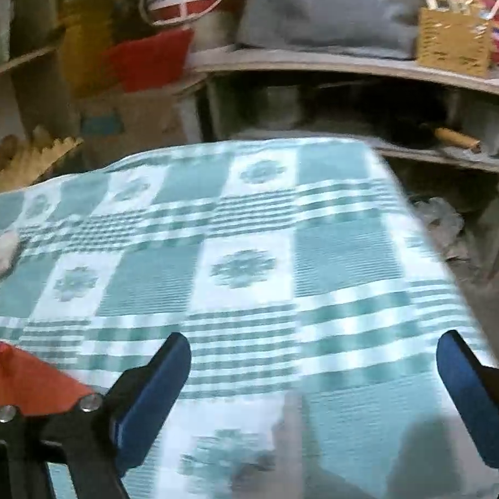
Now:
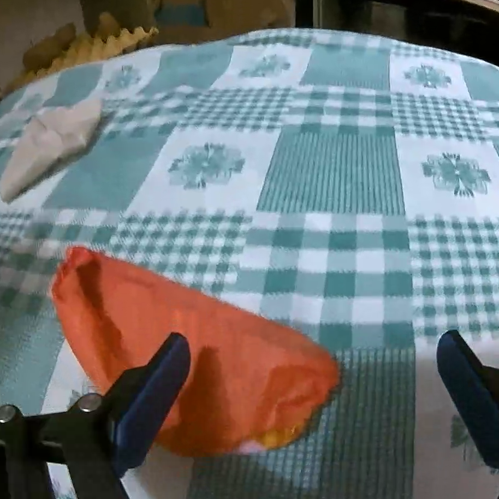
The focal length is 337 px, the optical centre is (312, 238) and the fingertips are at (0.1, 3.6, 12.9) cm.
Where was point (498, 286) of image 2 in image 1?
[245, 361]
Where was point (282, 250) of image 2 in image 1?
[102, 342]
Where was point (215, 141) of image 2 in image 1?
[81, 264]
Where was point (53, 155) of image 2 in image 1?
out of view
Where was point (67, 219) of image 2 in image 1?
out of view
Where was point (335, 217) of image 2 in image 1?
[137, 317]
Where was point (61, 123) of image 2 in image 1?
out of view
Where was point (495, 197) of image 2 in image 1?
[274, 283]
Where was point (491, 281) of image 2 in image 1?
[239, 358]
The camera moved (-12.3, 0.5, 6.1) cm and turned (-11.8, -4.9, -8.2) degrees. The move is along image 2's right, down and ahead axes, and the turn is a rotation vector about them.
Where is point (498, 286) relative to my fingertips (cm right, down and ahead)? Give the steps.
Same point in image 1: (245, 361)
Lens distortion: too large to triangulate
Depth ≈ 14.6 cm
Right of the camera ≈ 9.2 cm
Down from the camera ≈ 2.4 cm
Offset = (right, down, depth) − fingertips = (9.2, 2.4, 14.6) − (0.1, 3.6, 12.9) = (9.1, -1.2, 1.7) cm
Between the fingers? no
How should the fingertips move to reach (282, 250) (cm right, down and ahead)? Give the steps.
Same point in image 1: (102, 342)
Lens distortion: too large to triangulate
Depth ≈ 15.8 cm
Right of the camera = (x − centre x) × depth ÷ focal length = (282 − 312) × 15.8 ÷ 337 = -1.4 cm
Down from the camera = (y − centre y) × depth ÷ focal length = (250 − 238) × 15.8 ÷ 337 = 0.6 cm
Offset = (right, down, depth) − fingertips = (-1.4, 0.6, 15.8) − (0.1, 3.6, 12.9) = (-1.5, -3.0, 2.9) cm
Between the fingers? no
